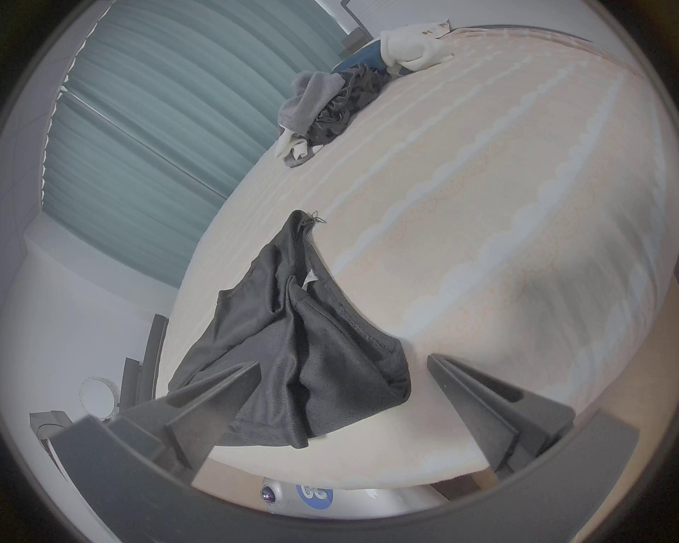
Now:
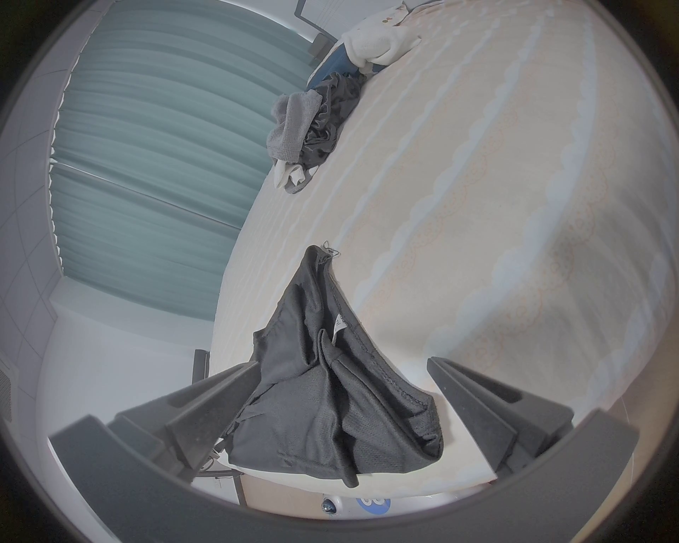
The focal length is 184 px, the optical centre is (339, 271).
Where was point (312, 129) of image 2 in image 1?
[327, 109]
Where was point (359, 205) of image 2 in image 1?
[357, 182]
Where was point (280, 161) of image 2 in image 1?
[287, 131]
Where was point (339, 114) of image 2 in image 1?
[356, 103]
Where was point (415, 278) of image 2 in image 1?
[401, 249]
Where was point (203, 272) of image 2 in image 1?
[179, 235]
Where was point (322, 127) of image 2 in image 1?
[337, 109]
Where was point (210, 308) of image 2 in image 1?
[178, 274]
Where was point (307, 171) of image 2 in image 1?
[310, 147]
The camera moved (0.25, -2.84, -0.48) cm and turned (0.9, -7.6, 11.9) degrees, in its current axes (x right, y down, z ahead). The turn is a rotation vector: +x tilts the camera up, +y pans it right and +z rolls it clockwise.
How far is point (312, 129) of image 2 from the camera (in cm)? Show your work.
In image 1: (327, 109)
Lens distortion: too large to triangulate
Depth by eye ≈ 29.2 cm
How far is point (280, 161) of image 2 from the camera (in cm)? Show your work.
In image 1: (287, 131)
Lens distortion: too large to triangulate
Depth by eye ≈ 31.4 cm
